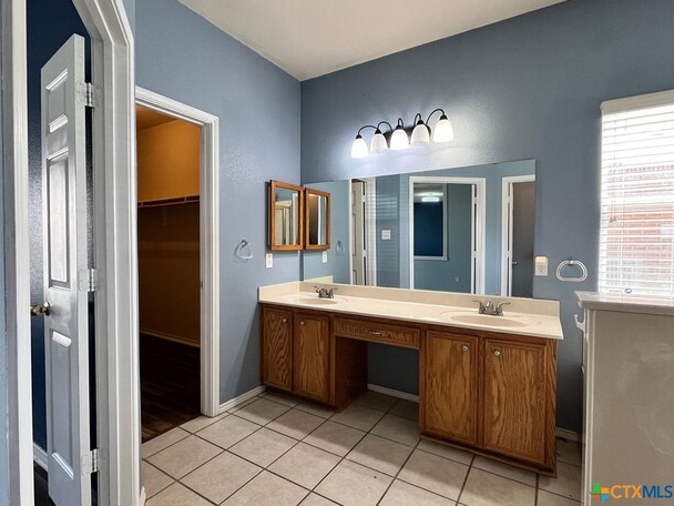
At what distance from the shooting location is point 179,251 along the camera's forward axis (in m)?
4.10

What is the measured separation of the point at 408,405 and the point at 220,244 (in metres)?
1.89

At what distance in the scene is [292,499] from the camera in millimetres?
1663

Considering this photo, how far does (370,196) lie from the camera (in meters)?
2.89

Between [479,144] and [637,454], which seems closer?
[637,454]

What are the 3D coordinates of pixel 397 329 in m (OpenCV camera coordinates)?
(0.39, 0.49, 2.20)

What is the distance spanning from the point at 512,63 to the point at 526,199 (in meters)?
0.92

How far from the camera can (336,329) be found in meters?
2.45

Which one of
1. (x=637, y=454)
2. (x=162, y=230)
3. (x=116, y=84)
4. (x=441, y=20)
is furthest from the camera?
(x=162, y=230)

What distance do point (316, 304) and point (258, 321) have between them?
0.52 meters

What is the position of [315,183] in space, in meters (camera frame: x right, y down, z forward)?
(-0.20, -0.65, 3.17)

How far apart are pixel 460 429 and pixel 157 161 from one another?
423cm

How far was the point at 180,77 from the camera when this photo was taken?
2.18m

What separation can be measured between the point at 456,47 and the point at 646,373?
234 centimetres

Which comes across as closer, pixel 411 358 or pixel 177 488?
pixel 177 488

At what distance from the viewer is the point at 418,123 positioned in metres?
2.54

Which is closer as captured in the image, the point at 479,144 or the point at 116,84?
the point at 116,84

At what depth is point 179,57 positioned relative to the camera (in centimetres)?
216

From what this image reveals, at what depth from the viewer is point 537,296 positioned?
2.25m

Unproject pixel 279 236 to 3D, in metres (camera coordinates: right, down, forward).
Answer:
(-0.50, -0.14, 2.95)

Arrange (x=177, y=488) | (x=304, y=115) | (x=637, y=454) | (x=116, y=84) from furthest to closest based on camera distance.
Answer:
(x=304, y=115), (x=177, y=488), (x=116, y=84), (x=637, y=454)

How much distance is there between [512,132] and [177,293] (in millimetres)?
3827

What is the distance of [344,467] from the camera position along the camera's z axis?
1.91 meters
